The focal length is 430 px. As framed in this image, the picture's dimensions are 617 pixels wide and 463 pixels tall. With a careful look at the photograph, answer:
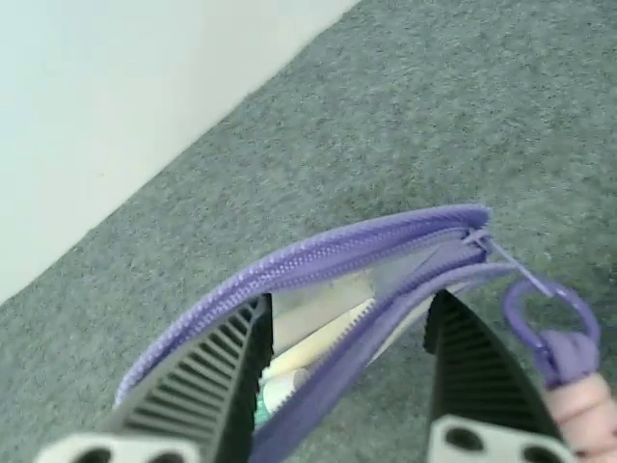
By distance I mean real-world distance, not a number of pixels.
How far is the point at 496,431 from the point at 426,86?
0.374m

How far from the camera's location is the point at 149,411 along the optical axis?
8.2cm

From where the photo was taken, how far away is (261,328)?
0.360 feet

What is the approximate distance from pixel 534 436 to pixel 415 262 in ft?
0.210

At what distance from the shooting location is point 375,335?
11.2 cm

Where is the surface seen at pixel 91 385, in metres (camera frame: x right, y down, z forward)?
(-0.176, 0.125, 0.357)

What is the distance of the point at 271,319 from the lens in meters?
0.116

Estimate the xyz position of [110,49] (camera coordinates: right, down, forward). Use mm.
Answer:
(-162, -151, 360)

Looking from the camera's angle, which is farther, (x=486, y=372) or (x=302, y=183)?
(x=302, y=183)

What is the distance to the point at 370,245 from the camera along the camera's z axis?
126mm

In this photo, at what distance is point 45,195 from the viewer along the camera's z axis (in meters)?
0.396

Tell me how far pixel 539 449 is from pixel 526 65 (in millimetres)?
387

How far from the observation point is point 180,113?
43.4 centimetres

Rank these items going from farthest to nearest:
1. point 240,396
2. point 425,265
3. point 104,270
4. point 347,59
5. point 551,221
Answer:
point 347,59 → point 104,270 → point 551,221 → point 425,265 → point 240,396

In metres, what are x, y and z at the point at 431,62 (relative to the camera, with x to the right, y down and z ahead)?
(0.117, -0.161, 0.412)

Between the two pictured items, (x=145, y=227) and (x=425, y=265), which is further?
(x=145, y=227)

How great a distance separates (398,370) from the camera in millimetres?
293

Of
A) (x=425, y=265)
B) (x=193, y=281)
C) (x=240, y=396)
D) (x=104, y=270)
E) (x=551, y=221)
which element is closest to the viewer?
(x=240, y=396)

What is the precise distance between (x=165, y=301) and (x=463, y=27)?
376 mm

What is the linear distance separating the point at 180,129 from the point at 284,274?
1.206 feet

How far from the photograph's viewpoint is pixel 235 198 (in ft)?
1.332

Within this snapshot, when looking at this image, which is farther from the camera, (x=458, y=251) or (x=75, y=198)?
(x=75, y=198)

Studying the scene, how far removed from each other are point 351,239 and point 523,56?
350mm
